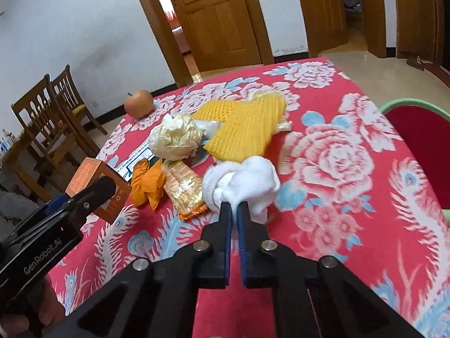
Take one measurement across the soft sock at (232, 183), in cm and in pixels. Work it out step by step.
True size ≈ 5.6 cm
Endpoints: (203, 177), (277, 193)
Size in pixels = sqrt((277 - 203)^2 + (193 - 177)^2) = 76 px
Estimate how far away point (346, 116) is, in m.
0.239
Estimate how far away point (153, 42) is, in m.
1.485
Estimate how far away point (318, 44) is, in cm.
172.1
